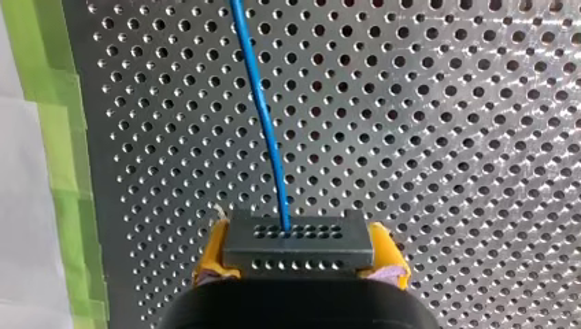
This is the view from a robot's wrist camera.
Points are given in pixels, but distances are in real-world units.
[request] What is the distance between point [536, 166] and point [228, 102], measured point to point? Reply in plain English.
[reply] Roughly 25.1 cm.
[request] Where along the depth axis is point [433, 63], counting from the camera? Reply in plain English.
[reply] It's about 30.5 cm away.
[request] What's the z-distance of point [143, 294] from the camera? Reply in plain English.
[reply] Depth: 42.3 cm.
